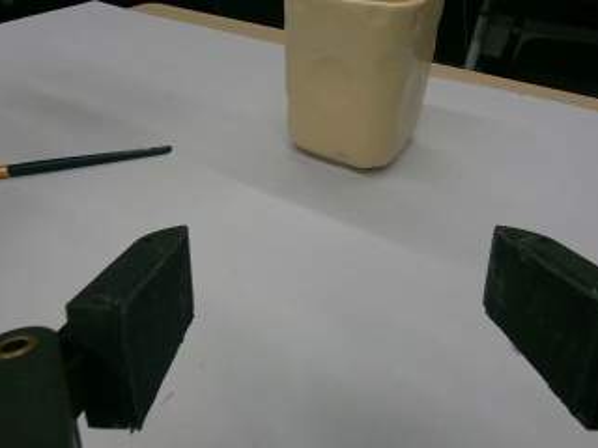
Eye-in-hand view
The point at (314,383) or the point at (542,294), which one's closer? The point at (542,294)
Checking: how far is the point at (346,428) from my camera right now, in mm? 161 mm
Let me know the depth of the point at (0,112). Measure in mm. 349 mm
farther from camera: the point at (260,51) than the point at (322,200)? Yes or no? Yes
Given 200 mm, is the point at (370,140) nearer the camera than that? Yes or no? No
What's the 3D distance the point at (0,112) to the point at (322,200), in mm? 295 mm
